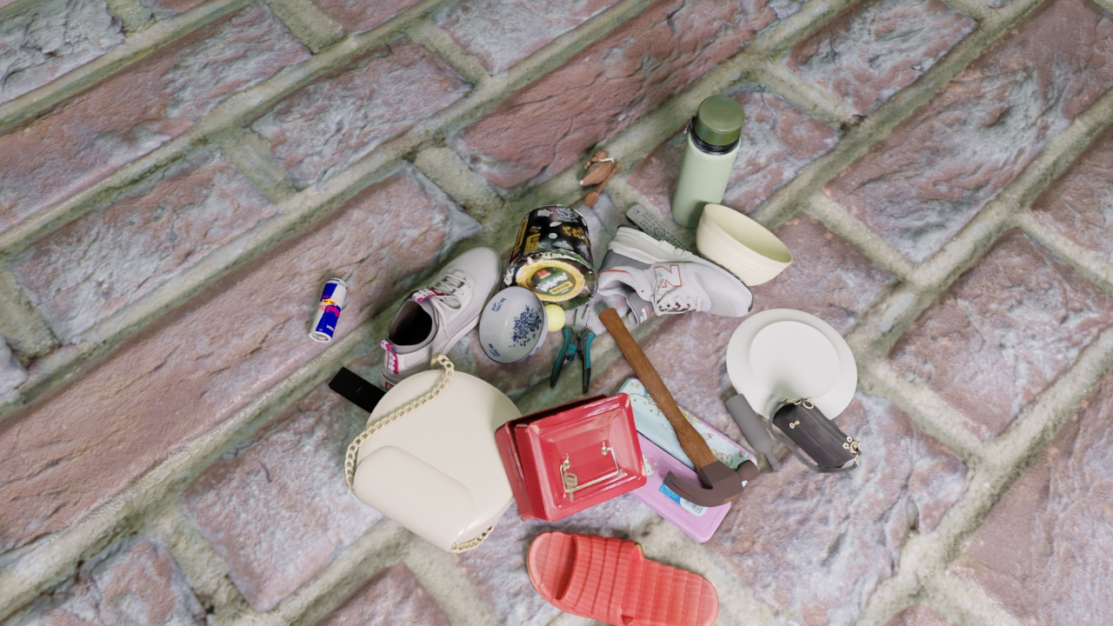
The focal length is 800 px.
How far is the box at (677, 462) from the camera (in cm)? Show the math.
Edge pixels: (629, 378), (753, 460)
Real span ≈ 20.0 cm
Span in pixels = √((753 − 629)² + (460 − 378)²) = 149 px
Distance = focal length × real span / span in pixels = 800 × 20.0 / 149 = 107.4 cm
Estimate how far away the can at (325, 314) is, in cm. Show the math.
Edge pixels: (339, 278), (318, 342)
Real span ≈ 9.8 cm
Span in pixels = √((339 − 318)² + (342 − 278)²) = 67 px
Distance = focal length × real span / span in pixels = 800 × 9.8 / 67 = 117.0 cm
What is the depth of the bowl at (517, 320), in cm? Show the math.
Edge pixels: (514, 286), (514, 362)
Real span ≈ 11.0 cm
Span in pixels = 362 − 286 = 76 px
Distance = focal length × real span / span in pixels = 800 × 11.0 / 76 = 115.8 cm
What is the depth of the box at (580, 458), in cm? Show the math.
Edge pixels: (508, 477), (639, 440)
Real span ≈ 16.9 cm
Span in pixels = √((639 − 508)² + (477 − 440)²) = 136 px
Distance = focal length × real span / span in pixels = 800 × 16.9 / 136 = 99.4 cm
